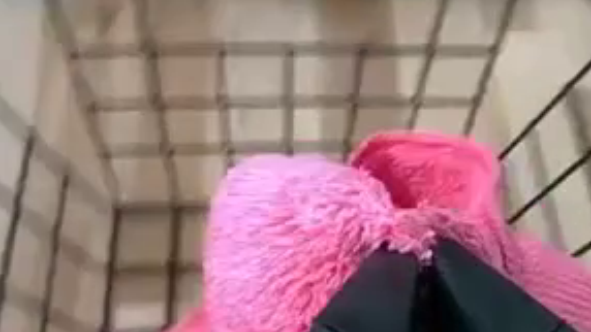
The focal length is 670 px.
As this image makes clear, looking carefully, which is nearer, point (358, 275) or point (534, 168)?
point (358, 275)

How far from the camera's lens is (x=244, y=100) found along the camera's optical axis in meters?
0.34

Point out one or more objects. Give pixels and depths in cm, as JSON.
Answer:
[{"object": "pink towel", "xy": [298, 244], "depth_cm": 11.3}]

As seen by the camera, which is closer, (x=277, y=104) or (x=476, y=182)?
(x=476, y=182)

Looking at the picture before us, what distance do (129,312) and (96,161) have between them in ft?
0.25

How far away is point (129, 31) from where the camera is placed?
1.181 ft

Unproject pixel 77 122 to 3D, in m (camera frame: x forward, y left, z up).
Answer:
(0.333, 0.103, 0.021)

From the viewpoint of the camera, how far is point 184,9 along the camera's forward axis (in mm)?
370

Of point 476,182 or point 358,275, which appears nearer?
point 358,275

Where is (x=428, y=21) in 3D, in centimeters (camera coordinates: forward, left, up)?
(36.7, -7.5, 8.1)

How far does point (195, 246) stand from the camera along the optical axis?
0.989 feet

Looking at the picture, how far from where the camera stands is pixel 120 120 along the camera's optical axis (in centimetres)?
33.4

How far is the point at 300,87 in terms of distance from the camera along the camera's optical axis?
0.35m

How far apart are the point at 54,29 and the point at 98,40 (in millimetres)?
23

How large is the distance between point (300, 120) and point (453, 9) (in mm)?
115

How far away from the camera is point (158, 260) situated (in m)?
0.30

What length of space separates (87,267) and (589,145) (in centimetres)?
24.5

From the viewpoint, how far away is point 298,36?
1.187 feet
